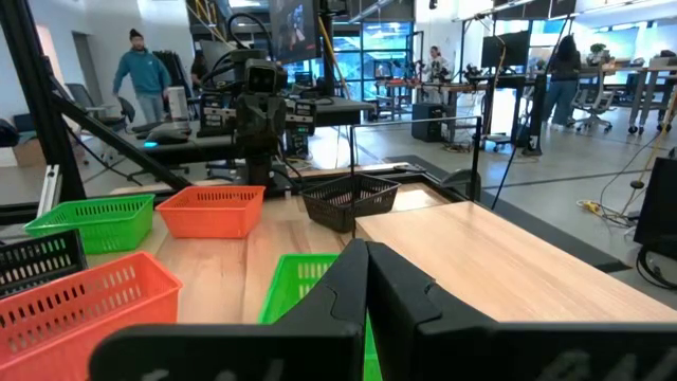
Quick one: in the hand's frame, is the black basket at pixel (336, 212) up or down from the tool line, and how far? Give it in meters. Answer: Down 0.170 m
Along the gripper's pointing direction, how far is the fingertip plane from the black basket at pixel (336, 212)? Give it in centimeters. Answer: 41.6 cm
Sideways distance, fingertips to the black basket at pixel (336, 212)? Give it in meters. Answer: Left 0.012 m
